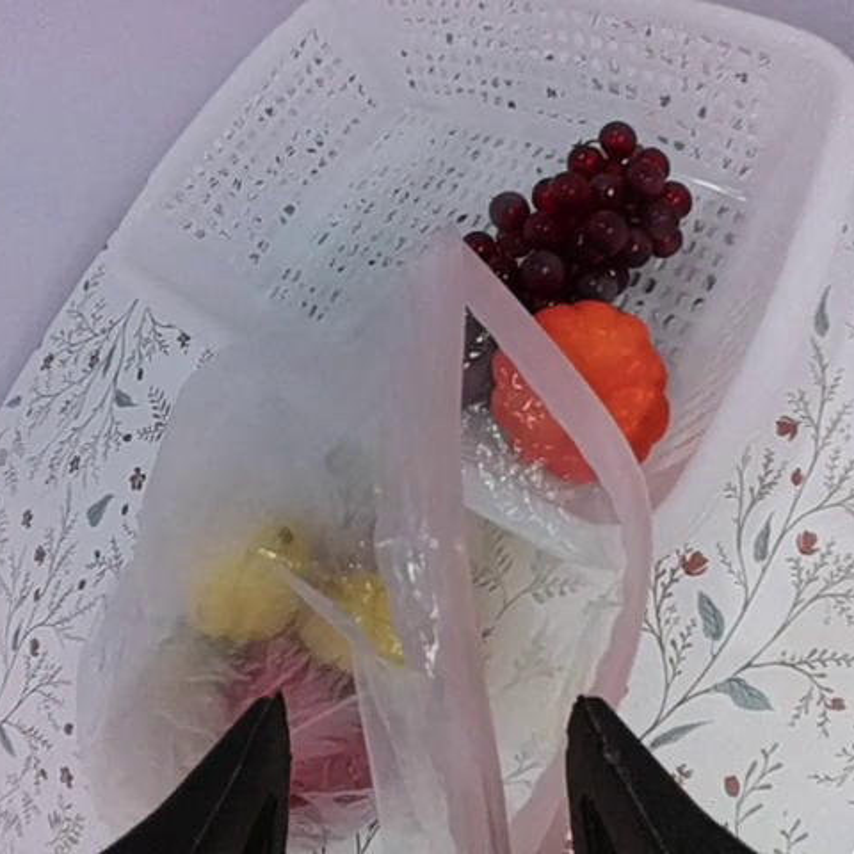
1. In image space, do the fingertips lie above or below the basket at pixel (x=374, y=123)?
Below
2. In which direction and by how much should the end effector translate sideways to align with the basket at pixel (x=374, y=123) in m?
Left: 0.040 meters
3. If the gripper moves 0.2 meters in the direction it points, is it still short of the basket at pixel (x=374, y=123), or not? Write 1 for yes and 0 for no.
1
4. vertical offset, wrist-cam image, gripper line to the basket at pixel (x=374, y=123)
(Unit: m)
Up: 0.107 meters
